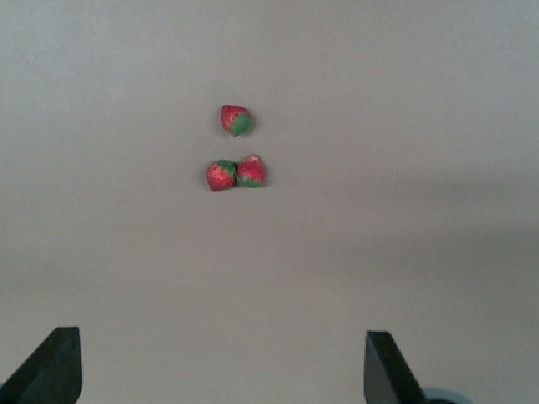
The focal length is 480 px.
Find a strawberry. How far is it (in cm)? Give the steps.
Location: (251, 173)
Edge pixels: (250, 155), (250, 186)
Size in the image = 186 - 155 = 31 px
Actual size ≈ 3.5 cm
Distance = focal length × actual size / size in the image = 480 × 3.5 / 31 = 54.2 cm
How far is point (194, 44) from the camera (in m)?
0.535
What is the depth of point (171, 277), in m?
0.578
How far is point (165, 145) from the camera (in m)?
0.554
